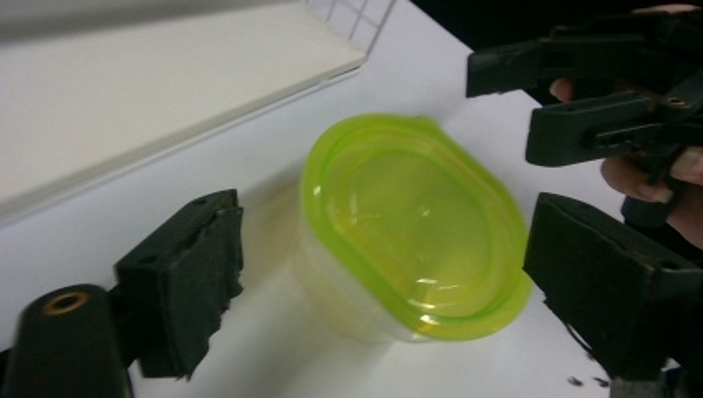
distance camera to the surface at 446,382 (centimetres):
17.5
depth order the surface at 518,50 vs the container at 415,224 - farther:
surface at 518,50
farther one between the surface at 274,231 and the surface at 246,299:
surface at 274,231
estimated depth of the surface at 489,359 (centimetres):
19.2
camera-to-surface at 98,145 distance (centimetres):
15.9
